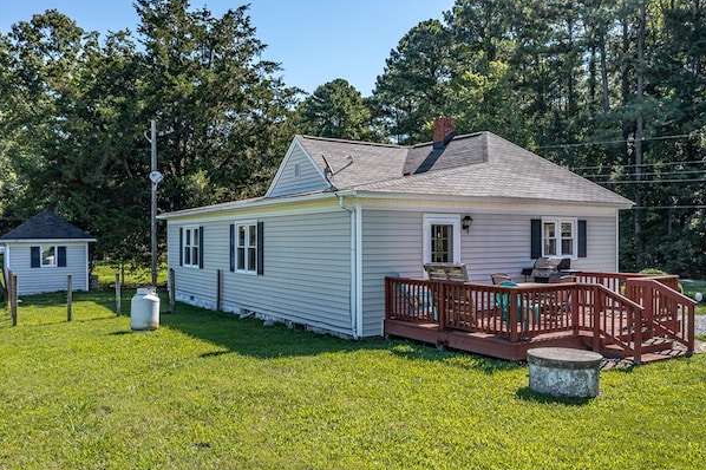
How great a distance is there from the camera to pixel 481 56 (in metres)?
35.8

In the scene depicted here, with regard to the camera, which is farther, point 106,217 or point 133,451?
point 106,217

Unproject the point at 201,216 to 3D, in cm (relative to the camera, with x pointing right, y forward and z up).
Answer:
(-432, 1544, 52)

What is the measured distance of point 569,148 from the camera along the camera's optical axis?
30.8 metres

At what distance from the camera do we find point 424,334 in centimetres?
873

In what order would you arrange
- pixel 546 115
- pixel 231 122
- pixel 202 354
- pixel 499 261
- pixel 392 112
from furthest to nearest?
1. pixel 392 112
2. pixel 546 115
3. pixel 231 122
4. pixel 499 261
5. pixel 202 354

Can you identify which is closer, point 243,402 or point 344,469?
point 344,469

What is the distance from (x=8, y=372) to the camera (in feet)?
24.3

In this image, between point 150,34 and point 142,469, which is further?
point 150,34

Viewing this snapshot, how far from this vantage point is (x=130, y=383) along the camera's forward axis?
6761 millimetres

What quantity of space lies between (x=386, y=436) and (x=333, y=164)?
372 inches

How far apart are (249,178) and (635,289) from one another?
772 inches

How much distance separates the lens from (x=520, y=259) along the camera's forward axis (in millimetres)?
11346

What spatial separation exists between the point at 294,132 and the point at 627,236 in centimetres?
1783

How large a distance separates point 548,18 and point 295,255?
96.9ft

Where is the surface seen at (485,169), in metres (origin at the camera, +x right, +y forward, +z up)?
(2.94, 12.02, 1.45)

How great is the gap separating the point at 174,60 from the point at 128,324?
52.6 feet

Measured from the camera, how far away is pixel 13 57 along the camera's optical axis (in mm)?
29590

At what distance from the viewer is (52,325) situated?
11896mm

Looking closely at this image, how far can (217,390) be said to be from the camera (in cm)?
633

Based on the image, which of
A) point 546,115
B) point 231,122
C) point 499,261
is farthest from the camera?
point 546,115

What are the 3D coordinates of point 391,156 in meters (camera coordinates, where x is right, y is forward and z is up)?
(1.08, 15.29, 2.21)

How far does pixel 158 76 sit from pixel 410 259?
18000 millimetres
